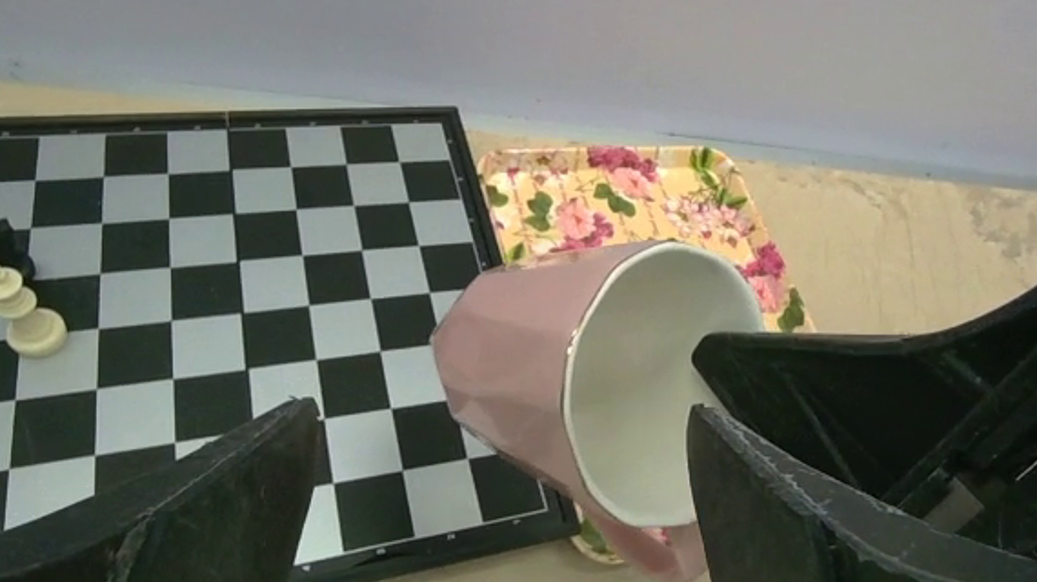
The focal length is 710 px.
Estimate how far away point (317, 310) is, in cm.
40.8
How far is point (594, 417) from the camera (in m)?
0.243
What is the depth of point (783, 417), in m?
0.211
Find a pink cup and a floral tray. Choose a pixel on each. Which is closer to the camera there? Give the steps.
Pink cup: pixel (563, 348), depth ≈ 18.5 cm
Floral tray: pixel (572, 197), depth ≈ 52.4 cm
Depths: 18.5 < 52.4
Answer: pink cup
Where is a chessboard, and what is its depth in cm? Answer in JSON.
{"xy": [241, 262], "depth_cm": 41.3}
